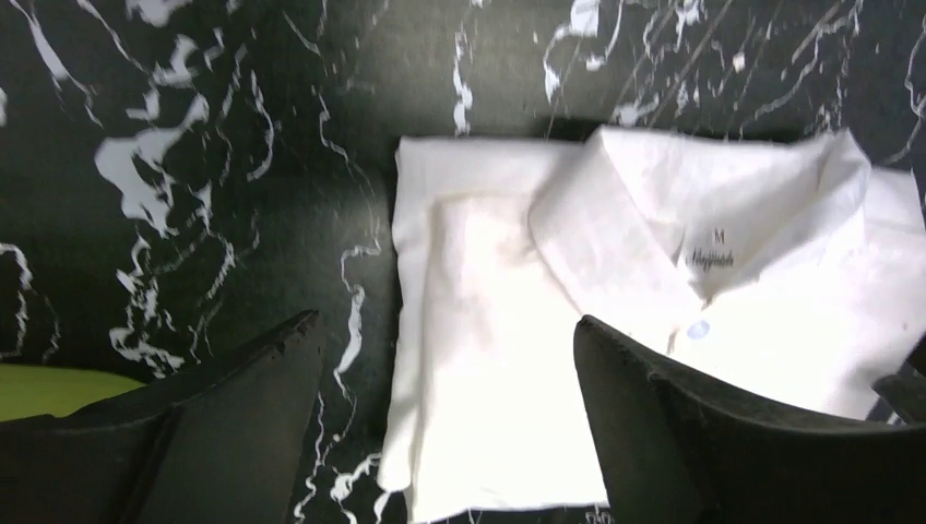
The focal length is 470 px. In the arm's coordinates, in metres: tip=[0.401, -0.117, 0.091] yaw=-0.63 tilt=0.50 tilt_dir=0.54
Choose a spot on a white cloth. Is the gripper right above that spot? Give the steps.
White cloth: pixel (734, 248)
Spot straight below the gripper: (418, 250)
Error right in the image ≈ 0.135 m
Error up in the image ≈ 0.002 m
Image right, in the arm's axes = (cos(yaw), sin(yaw)) = (cos(-0.63), sin(-0.63)) = (0.808, -0.589)
Image up, in the arm's axes = (-sin(yaw), cos(yaw)) = (0.589, 0.808)
Move = error right × image right + error up × image up = 0.135 × (0.808, -0.589) + 0.002 × (0.589, 0.808) = (0.110, -0.078) m
New position = tip + move = (0.401, -0.117) + (0.110, -0.078) = (0.511, -0.195) m
Length of the move = √(0.110² + (-0.078)²) = 0.135 m
Lined up (within 0.02 m)? 0.135 ≥ 0.02, so no
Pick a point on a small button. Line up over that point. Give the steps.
Small button: pixel (699, 328)
Spot straight below the gripper: (418, 250)
Error right in the image ≈ 0.127 m
Error up in the image ≈ -0.037 m
Image right, in the arm's axes = (cos(yaw), sin(yaw)) = (cos(-0.63), sin(-0.63)) = (0.808, -0.589)
Image up, in the arm's axes = (-sin(yaw), cos(yaw)) = (0.589, 0.808)
Move = error right × image right + error up × image up = 0.127 × (0.808, -0.589) + (-0.037) × (0.589, 0.808) = (0.081, -0.105) m
New position = tip + move = (0.401, -0.117) + (0.081, -0.105) = (0.482, -0.222) m
Length of the move = √(0.081² + (-0.105)²) = 0.133 m
Lined up to begin with (within 0.02 m)? 0.133 ≥ 0.02, so no
